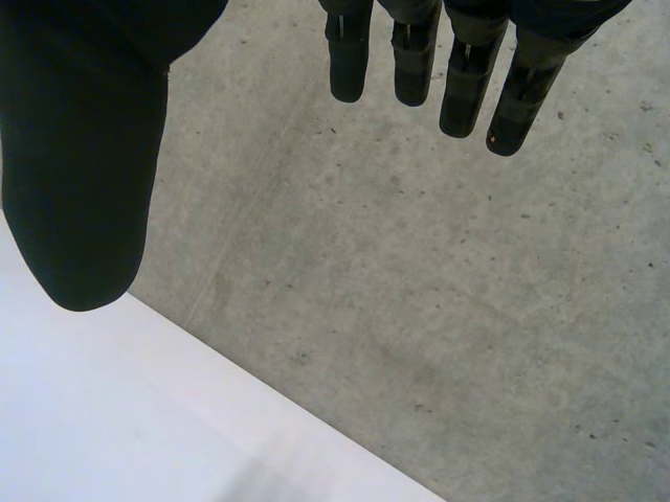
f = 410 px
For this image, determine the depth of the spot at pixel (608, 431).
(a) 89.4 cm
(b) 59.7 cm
b
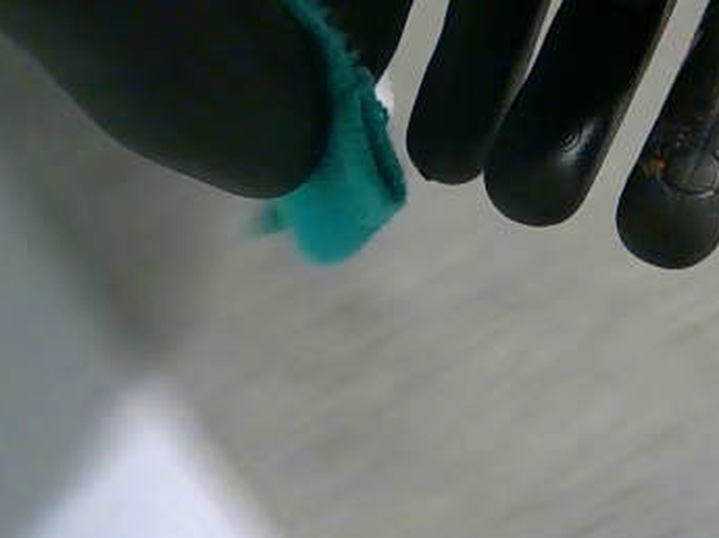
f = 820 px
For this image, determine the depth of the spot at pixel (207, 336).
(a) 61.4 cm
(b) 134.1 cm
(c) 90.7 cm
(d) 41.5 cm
a
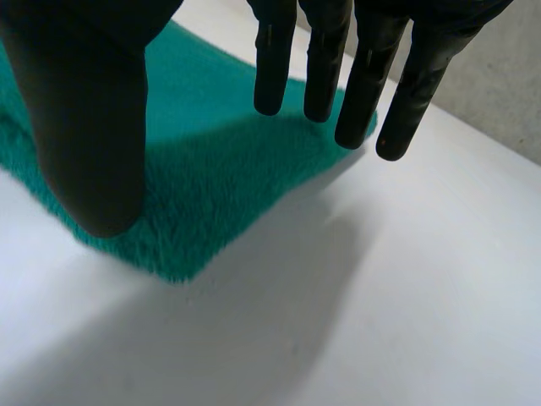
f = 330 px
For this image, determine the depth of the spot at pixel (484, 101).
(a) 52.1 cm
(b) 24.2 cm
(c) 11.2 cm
a
